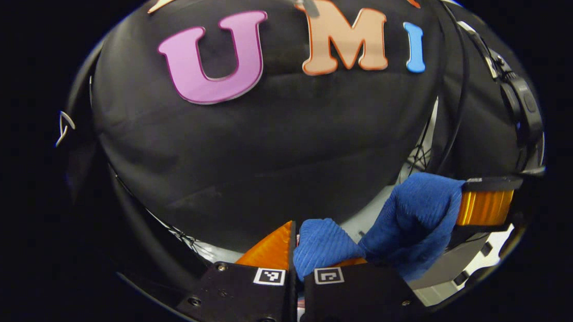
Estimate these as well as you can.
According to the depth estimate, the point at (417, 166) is 115.2 centimeters from the camera.
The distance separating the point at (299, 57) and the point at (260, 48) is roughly 10.6 centimeters.
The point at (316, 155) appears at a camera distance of 53.1 centimeters.
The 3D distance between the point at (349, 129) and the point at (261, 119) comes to 29.1 centimeters.
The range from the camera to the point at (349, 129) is 51.5 centimeters.
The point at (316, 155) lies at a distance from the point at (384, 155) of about 31.7 centimeters.
